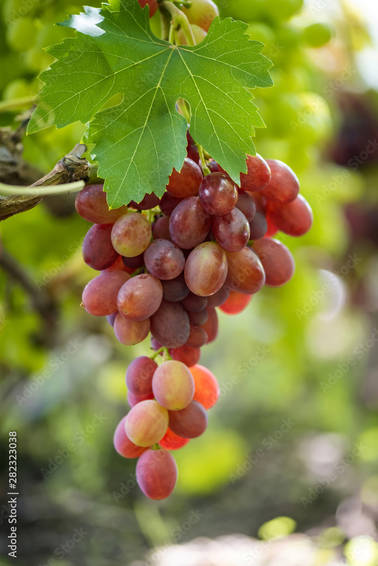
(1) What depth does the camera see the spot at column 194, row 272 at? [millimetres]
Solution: ~265 millimetres
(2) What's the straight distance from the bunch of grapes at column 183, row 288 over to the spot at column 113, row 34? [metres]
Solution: ~0.123 metres
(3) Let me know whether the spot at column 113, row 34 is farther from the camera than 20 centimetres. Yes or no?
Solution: yes
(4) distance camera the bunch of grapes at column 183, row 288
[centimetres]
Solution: ~28.2 centimetres
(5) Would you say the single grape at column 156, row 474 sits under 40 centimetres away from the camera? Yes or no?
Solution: yes
